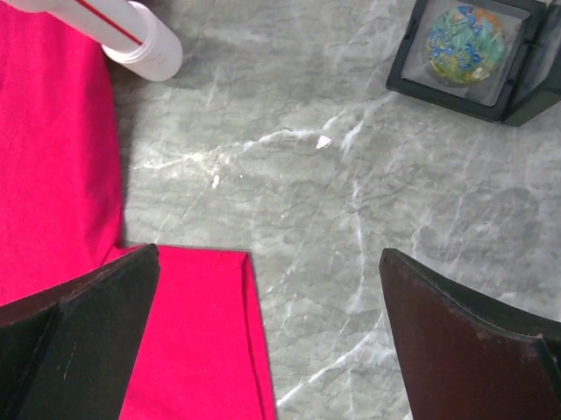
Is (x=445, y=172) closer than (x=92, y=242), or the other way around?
(x=445, y=172)

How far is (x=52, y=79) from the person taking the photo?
241mm

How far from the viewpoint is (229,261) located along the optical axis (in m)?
0.255

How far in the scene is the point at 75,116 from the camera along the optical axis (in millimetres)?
239

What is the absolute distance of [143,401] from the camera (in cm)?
26.7

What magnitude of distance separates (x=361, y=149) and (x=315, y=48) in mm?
70

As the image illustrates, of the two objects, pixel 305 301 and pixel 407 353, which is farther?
pixel 305 301

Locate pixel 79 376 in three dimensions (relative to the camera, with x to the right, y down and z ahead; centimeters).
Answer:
(-4.9, 4.1, 9.2)

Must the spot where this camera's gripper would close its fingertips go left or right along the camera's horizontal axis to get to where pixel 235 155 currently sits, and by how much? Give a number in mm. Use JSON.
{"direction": "left", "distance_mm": 25}

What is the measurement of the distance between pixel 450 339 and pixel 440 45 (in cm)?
18.7

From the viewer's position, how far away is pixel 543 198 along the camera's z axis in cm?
22.6

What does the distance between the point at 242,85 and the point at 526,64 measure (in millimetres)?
169

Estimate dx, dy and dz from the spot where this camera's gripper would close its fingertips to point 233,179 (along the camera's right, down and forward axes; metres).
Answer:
(-0.026, -0.038, 0.103)

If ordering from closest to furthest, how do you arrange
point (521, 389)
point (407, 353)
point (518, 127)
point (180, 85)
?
point (521, 389) → point (407, 353) → point (518, 127) → point (180, 85)

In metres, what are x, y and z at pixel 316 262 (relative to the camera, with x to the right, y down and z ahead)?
(0.024, 0.034, 0.247)

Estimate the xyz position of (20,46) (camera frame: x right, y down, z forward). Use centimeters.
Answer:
(-17.6, -11.1, 25.5)

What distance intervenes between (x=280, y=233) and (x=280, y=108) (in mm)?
81

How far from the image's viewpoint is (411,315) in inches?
4.42

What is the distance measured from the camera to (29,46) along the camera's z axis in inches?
9.91

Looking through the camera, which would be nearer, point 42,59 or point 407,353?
point 407,353

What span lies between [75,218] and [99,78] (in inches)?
3.88

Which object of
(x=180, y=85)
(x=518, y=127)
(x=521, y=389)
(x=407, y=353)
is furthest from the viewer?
(x=180, y=85)

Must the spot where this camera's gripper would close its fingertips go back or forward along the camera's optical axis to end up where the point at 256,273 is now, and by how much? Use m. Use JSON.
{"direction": "forward", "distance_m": 0.104}

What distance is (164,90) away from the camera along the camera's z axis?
25.6cm

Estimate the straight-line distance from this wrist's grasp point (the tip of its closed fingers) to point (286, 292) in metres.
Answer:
0.109

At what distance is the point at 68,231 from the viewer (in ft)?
0.878

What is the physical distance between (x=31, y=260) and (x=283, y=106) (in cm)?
20.9
